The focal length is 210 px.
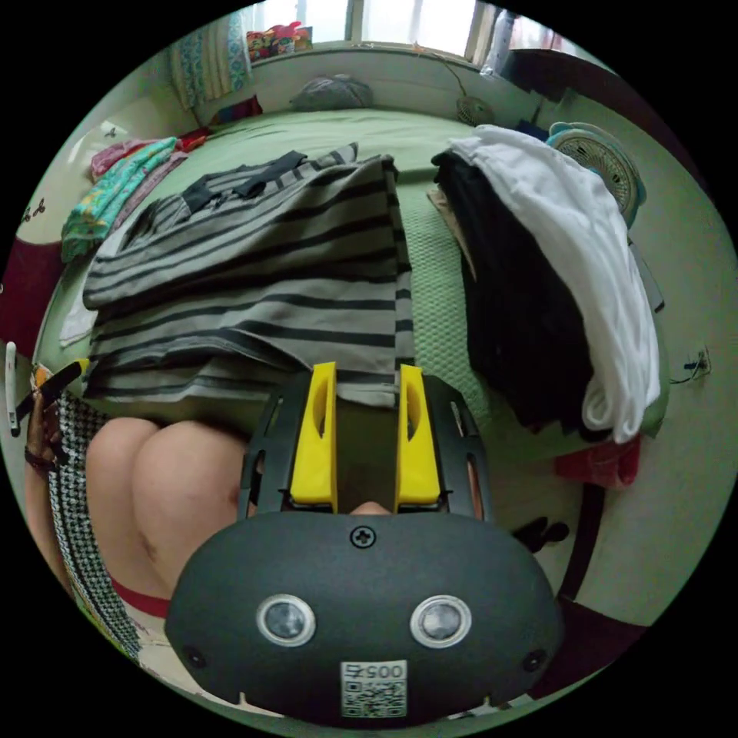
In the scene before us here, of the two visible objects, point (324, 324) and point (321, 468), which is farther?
point (324, 324)

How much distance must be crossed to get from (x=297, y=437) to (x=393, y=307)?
13.2 cm

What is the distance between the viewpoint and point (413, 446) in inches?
2.90

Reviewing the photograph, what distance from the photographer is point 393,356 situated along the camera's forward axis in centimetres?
15.9

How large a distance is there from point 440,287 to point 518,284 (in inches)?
3.39

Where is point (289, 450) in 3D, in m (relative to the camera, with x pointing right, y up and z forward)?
(-0.028, -0.028, 0.071)

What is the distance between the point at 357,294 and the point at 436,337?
0.246 feet

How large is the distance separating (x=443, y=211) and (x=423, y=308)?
0.152 m

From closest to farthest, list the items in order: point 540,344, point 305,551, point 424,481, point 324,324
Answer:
point 305,551, point 424,481, point 540,344, point 324,324

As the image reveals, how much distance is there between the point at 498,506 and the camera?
513 millimetres

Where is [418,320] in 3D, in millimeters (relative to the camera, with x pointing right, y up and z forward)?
(42, 43, 172)

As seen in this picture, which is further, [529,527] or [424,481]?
[529,527]

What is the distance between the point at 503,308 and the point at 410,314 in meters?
0.072

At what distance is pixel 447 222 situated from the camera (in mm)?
206

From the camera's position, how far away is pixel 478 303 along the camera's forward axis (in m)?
0.162

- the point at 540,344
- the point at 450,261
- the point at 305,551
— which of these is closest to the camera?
the point at 305,551

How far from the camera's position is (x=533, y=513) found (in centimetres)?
50.2

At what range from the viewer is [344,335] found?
0.161m

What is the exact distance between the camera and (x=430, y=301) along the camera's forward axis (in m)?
0.178

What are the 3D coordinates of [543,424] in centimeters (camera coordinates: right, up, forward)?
(12.3, -3.6, 11.9)

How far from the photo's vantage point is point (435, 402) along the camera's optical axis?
0.298ft

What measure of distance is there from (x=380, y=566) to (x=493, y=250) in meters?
0.179

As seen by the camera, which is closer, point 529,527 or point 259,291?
point 259,291
